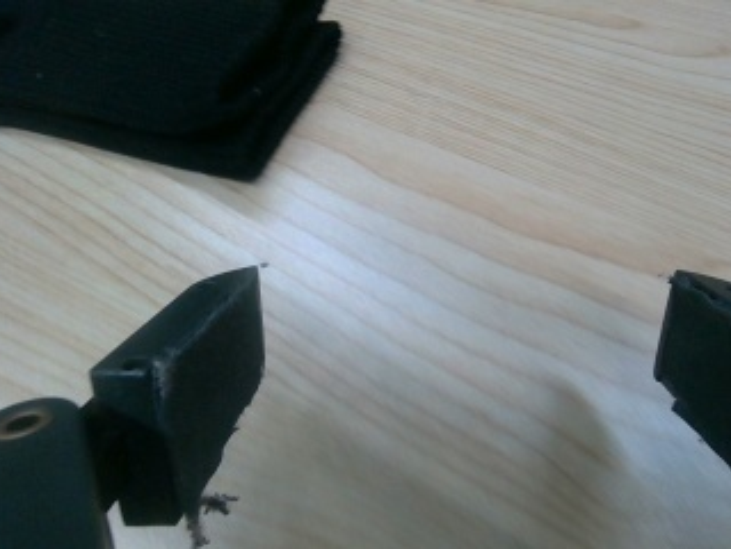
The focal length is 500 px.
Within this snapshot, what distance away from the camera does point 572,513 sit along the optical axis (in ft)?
0.334

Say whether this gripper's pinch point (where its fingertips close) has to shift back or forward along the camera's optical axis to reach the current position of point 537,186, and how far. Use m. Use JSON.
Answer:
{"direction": "forward", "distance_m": 0.035}

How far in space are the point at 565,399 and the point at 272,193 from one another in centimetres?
10.0

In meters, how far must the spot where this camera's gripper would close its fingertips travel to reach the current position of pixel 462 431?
0.028

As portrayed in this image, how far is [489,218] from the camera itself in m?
0.141

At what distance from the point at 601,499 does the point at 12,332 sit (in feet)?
0.490

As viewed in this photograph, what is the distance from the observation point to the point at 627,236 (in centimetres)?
13.5

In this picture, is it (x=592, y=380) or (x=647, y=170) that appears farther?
(x=647, y=170)

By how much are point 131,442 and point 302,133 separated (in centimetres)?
11.8

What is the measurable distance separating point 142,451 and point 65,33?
0.155 m

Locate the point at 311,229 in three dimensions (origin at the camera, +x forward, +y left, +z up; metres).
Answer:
(0.144, 0.015, 0.013)

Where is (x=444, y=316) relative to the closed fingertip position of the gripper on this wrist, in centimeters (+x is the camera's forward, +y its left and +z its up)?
(1.6, -0.2, -0.2)

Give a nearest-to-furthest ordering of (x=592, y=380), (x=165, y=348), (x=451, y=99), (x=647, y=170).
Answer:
(x=165, y=348)
(x=592, y=380)
(x=647, y=170)
(x=451, y=99)

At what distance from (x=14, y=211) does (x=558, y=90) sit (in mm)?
177

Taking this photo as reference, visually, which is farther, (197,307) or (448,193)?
(448,193)

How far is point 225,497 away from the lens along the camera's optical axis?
0.110 m

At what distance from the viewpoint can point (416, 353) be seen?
0.404 feet

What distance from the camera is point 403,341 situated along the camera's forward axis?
0.125 meters

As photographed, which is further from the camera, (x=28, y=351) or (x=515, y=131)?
(x=515, y=131)

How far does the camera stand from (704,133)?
153mm

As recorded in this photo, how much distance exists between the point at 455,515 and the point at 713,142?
14.0 centimetres

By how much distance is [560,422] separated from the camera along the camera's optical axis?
0.366ft

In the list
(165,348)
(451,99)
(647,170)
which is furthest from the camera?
(451,99)

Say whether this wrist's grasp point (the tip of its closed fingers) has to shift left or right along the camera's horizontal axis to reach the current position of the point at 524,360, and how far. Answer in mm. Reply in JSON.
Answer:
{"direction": "right", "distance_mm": 20}

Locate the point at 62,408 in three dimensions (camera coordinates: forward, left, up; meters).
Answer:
(0.066, 0.038, -0.017)

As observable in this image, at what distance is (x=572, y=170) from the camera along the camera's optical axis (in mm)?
148

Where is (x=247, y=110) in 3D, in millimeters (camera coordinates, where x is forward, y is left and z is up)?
(150, 34, 48)
